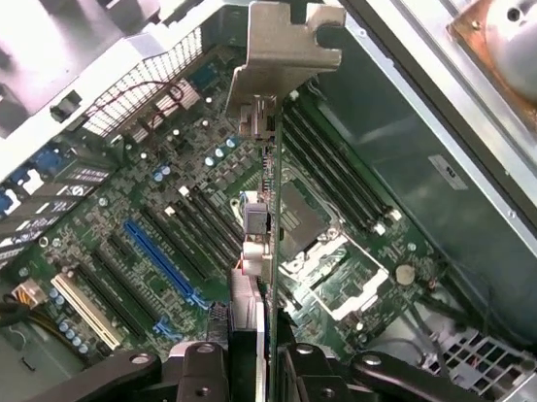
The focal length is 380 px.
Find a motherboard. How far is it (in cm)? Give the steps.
Pixel: (129, 273)
Opposite edges: (95, 359), (348, 146)
Size in pixels = sqrt((348 - 95)^2 + (359 - 146)^2) = 331 px
Real size: about 31.3 cm
Distance from the camera = focal length * real size / size in pixels = 380 * 31.3 / 331 = 35.9 cm
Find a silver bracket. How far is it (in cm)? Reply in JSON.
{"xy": [285, 52], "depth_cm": 9.5}
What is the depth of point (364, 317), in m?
0.368
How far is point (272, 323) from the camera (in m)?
0.121
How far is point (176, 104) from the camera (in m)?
0.332
